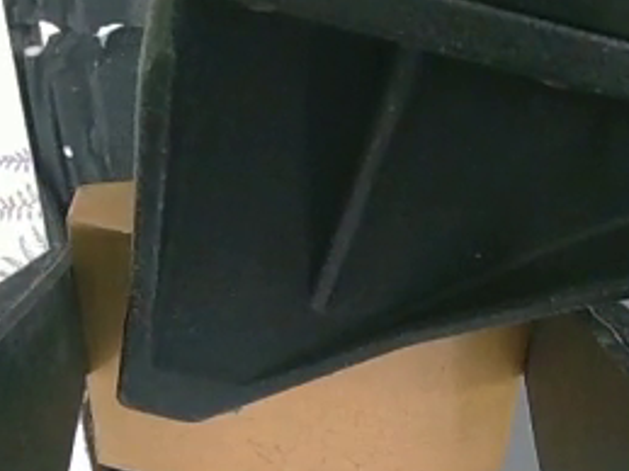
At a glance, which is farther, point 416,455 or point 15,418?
point 416,455

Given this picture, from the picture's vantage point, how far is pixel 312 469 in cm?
14.3

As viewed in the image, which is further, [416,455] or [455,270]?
[416,455]

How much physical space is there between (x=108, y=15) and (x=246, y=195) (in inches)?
12.05

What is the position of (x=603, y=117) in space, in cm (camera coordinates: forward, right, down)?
(9.0, 2.7, -1.1)

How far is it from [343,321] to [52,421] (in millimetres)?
40

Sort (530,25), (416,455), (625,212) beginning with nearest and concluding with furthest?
(530,25) → (625,212) → (416,455)

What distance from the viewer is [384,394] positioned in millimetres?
139

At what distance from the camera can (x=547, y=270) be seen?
10.3 centimetres

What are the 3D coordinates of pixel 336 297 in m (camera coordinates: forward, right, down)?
(0.113, 0.003, 0.007)

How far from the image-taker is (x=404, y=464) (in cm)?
14.7

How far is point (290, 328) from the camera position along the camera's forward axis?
11.8 cm

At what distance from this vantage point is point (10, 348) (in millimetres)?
106

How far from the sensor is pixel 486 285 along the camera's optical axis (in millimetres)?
107

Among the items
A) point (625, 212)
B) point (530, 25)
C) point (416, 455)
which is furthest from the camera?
point (416, 455)

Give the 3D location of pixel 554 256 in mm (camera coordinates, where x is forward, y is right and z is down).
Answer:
(102, 26, 2)

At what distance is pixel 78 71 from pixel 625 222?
31.5cm

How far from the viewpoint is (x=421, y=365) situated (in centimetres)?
13.8

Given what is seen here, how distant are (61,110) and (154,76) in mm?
299

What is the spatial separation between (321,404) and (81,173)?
0.267 m

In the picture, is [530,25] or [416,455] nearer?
[530,25]

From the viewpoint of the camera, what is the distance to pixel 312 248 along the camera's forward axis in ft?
0.352

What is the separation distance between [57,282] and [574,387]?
2.65 inches
